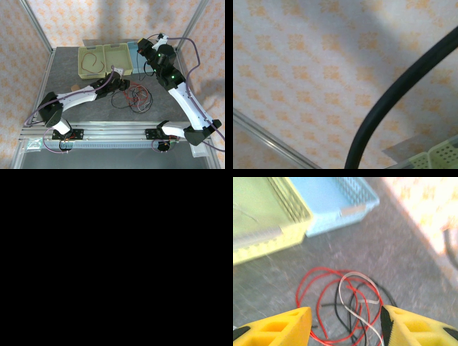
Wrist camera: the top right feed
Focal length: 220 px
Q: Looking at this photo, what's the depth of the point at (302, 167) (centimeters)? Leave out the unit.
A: 89.9
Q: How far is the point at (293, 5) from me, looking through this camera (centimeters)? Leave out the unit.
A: 52.4
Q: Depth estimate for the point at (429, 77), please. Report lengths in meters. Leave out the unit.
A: 0.548
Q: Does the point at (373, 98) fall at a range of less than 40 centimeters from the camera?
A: No.
